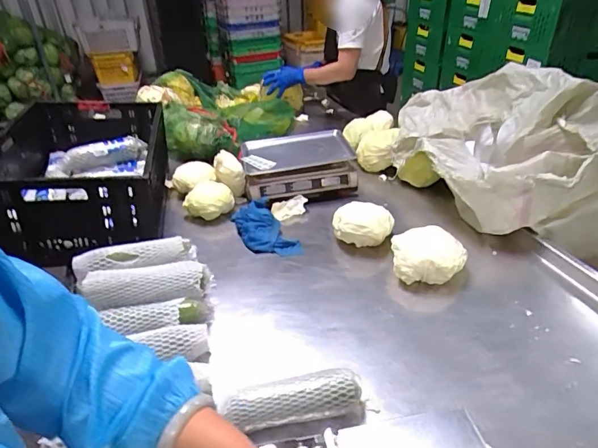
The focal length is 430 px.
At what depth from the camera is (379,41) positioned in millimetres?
1601

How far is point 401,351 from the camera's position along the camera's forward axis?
820 mm

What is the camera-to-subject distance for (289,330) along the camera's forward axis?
2.920ft

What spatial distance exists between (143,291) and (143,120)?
0.721 m

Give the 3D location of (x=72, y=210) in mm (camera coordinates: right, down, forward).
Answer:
(-505, -31, 965)

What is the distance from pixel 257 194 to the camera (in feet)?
4.121

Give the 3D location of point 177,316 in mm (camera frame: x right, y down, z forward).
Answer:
(-238, 182, 847)

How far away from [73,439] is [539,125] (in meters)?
1.326

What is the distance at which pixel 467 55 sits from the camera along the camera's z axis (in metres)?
2.178

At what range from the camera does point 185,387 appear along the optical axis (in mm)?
392

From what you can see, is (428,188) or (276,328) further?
(428,188)

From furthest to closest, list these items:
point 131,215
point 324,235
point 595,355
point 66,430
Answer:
1. point 324,235
2. point 131,215
3. point 595,355
4. point 66,430

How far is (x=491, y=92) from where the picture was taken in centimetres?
139.5

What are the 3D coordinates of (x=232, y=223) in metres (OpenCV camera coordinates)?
(-0.181, -0.001, 1.187)

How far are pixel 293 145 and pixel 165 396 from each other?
1058 millimetres

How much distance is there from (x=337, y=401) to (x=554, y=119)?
1025mm

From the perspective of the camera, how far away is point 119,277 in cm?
85.8

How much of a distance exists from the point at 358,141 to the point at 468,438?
1033 millimetres

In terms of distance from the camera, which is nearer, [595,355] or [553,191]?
[595,355]

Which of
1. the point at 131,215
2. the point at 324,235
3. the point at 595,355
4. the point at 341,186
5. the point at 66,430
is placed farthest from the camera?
the point at 341,186

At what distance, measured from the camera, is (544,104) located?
1.222 meters

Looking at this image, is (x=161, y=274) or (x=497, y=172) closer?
(x=161, y=274)

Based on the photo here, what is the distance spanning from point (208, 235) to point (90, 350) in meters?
0.796
